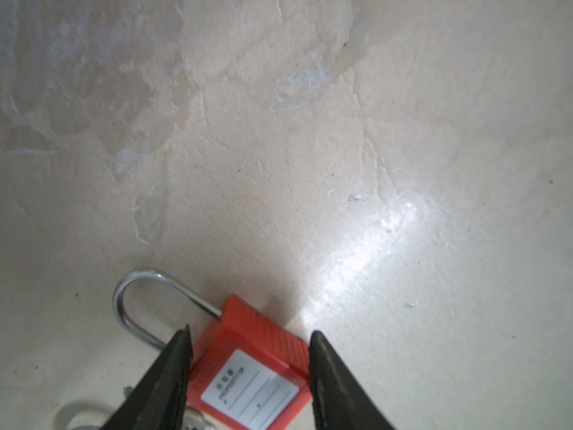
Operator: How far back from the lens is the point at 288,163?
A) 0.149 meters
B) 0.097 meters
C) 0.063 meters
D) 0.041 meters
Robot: B
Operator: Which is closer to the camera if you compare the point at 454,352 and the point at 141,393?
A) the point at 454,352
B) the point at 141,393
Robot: B
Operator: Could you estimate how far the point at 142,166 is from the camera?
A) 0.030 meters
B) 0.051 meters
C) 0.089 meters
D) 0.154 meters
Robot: C
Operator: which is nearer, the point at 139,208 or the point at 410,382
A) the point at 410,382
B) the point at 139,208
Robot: B
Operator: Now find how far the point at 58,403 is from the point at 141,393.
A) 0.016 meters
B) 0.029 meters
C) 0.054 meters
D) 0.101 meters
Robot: D
